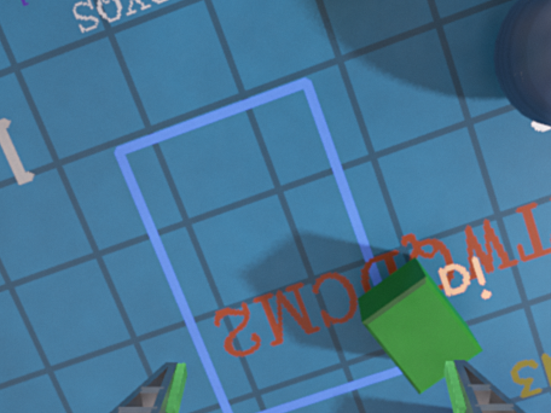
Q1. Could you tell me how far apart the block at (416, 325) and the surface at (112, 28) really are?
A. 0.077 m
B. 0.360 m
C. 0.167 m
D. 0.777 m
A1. C

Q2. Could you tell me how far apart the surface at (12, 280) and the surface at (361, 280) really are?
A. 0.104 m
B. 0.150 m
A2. B

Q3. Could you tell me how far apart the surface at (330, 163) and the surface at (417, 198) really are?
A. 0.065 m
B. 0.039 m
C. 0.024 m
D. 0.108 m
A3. B

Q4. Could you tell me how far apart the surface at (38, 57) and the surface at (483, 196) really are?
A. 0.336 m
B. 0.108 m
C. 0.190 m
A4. C

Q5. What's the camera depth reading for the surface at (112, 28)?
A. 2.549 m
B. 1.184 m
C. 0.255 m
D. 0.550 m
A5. C

